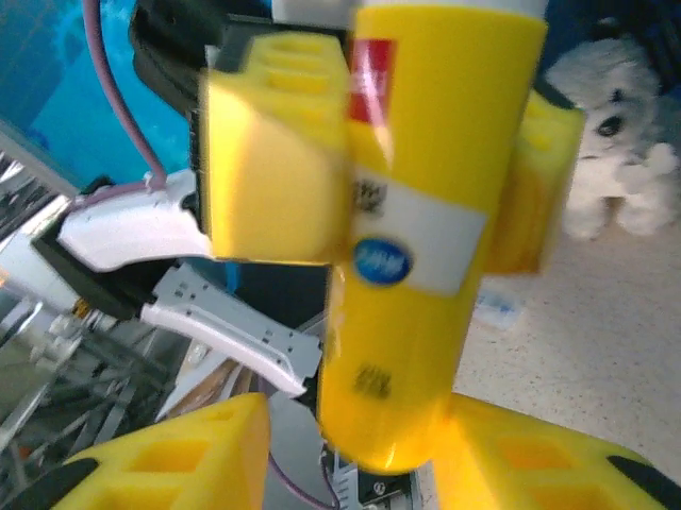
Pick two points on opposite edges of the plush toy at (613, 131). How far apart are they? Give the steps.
Real size ≈ 22.2 cm
Endpoints: (601, 23), (625, 228)
Apparent size = √((625 − 601)² + (228 − 23)²) = 206 px
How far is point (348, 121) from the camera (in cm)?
5.7
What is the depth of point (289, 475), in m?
0.622
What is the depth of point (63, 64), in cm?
59.2
